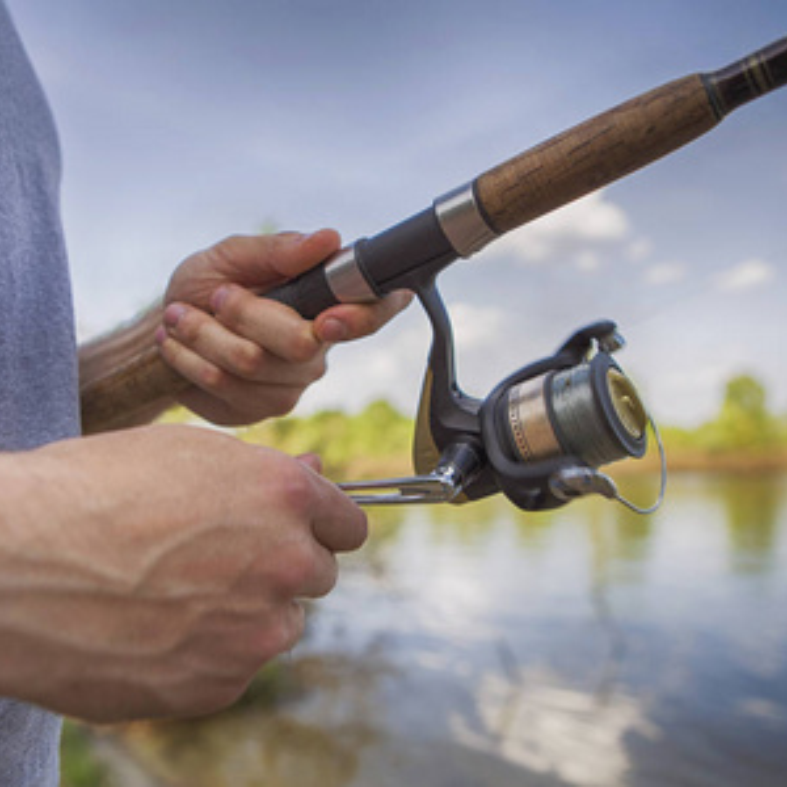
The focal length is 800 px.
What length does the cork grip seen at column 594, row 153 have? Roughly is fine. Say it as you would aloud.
Ten centimetres.
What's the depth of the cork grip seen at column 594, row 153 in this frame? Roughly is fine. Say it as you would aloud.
Thirty-two centimetres.
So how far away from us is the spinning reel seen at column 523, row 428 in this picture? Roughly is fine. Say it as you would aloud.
Thirty-three centimetres.
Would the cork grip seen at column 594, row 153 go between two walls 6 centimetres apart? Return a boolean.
True
